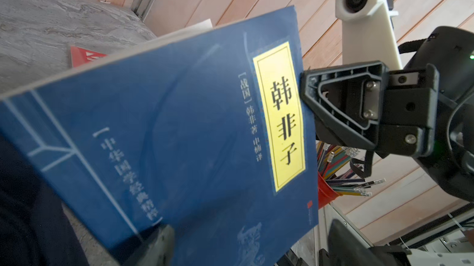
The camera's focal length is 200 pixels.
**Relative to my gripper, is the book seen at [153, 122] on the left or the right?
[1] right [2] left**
[2] left

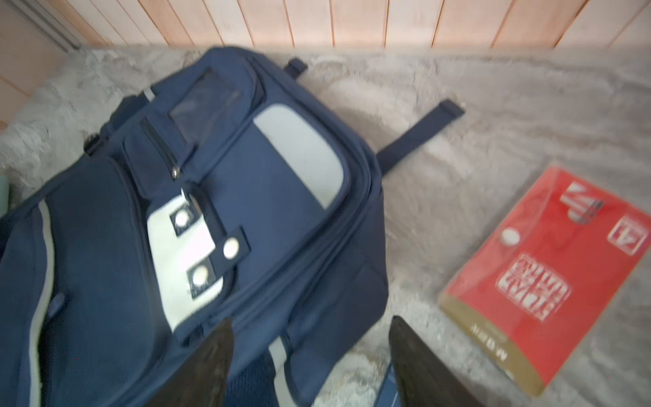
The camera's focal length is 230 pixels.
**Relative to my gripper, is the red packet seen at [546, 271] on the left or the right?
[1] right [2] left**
[1] right

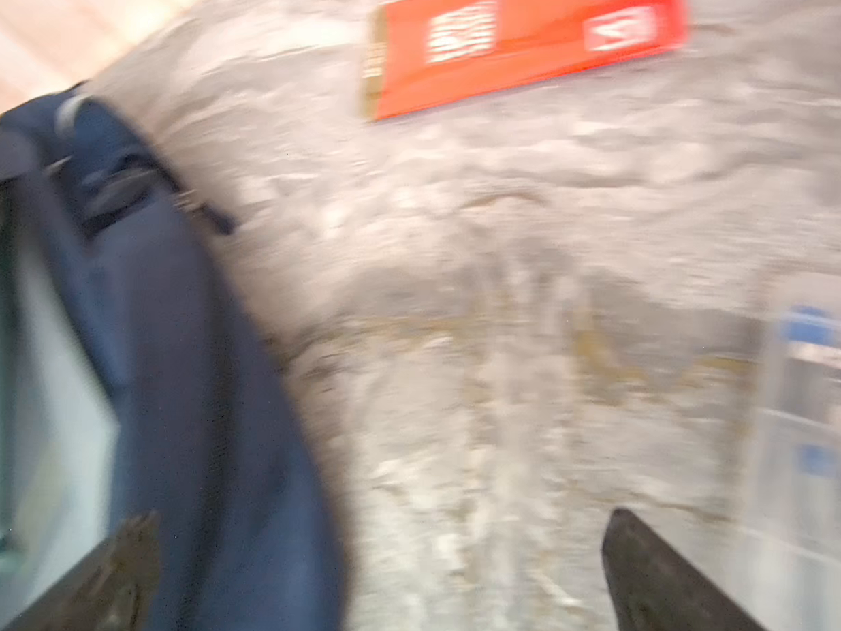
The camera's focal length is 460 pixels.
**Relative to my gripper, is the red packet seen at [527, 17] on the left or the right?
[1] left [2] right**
[2] right

